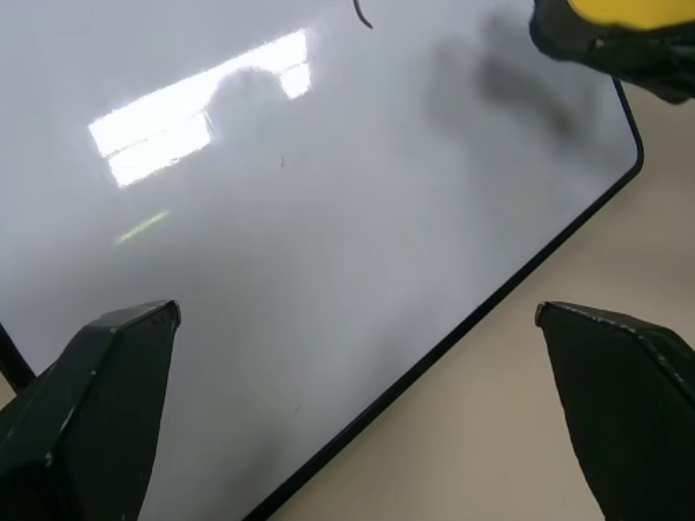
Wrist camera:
- 3D distance between the surface at x=499, y=131 and the surface at x=111, y=243: 0.156 meters
- distance between the surface at x=413, y=178 and the surface at x=603, y=453: 0.125 meters
- the surface at x=499, y=131 depth from viewpoint: 0.222 meters
- the surface at x=603, y=453 depth: 0.084 meters
- the surface at x=194, y=292 depth (from camera): 0.143 meters
- the surface at x=111, y=243 distance to camera: 0.132 meters
